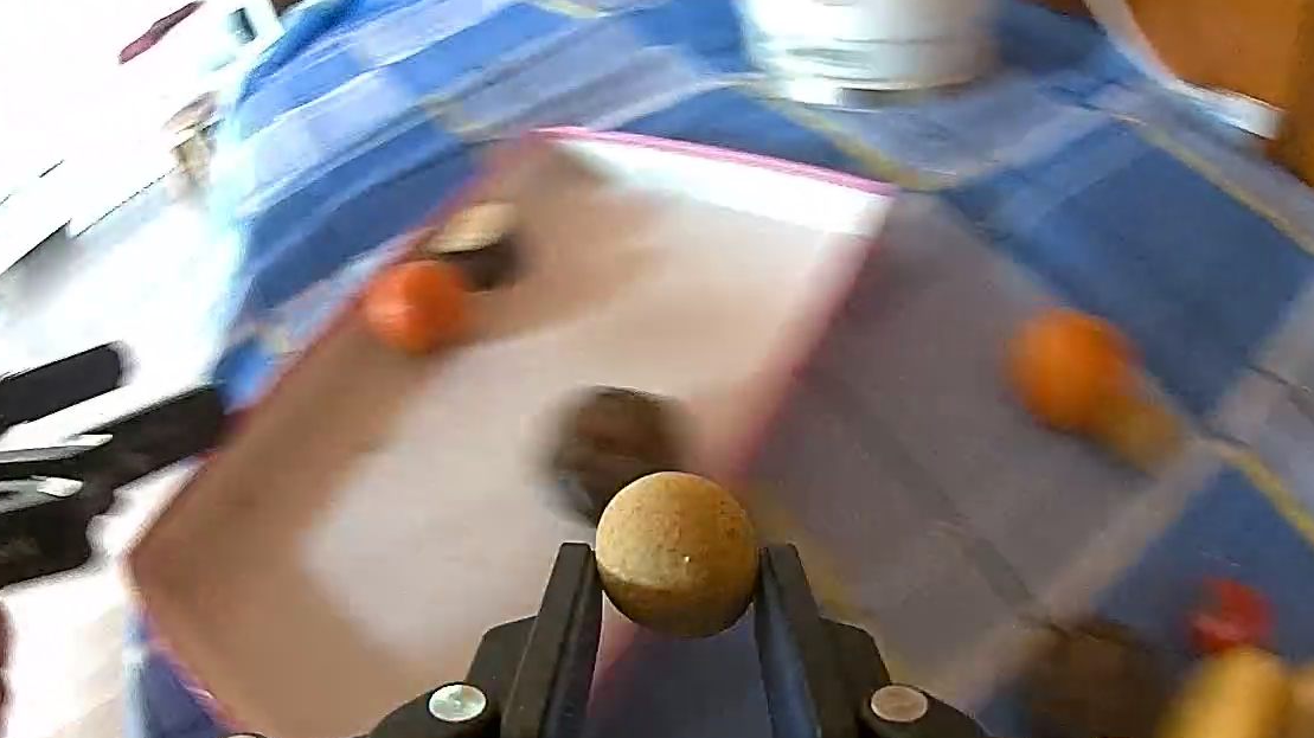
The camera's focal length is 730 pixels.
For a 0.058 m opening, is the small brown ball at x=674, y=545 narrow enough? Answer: Yes.
